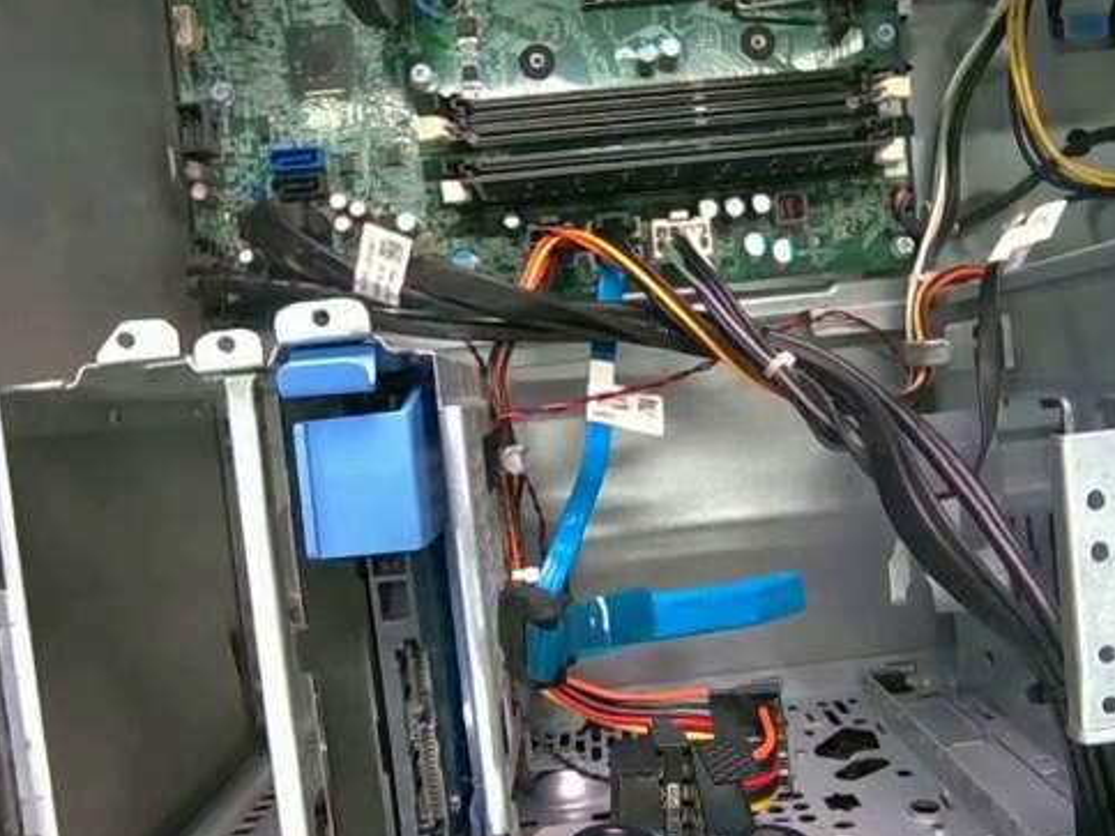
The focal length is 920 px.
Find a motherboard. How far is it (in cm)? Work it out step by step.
Pixel: (475, 58)
Endpoints: (176, 76), (906, 76)
Size in pixels = 906 − 176 = 730 px
True size ≈ 24.1 cm
Depth = focal length × true size / size in pixels = 920 × 24.1 / 730 = 30.4 cm
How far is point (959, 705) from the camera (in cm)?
30.9
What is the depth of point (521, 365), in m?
0.31
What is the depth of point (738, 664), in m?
0.34
